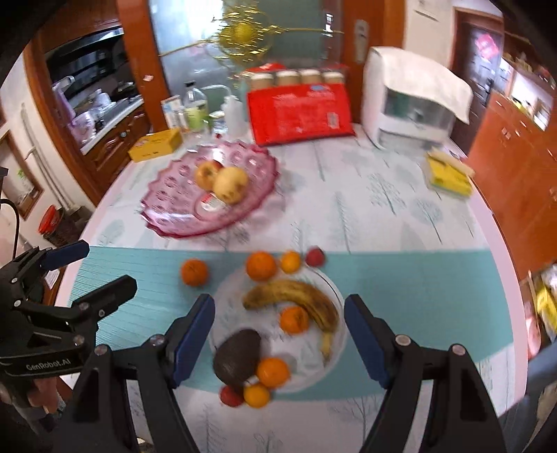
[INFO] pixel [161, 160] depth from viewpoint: 562mm
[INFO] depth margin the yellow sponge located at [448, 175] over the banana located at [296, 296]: 96mm
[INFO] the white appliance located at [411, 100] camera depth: 373mm
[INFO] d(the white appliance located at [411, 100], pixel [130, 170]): 868mm
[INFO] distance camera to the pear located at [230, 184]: 372mm
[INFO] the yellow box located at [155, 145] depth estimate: 548mm
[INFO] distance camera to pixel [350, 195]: 419mm
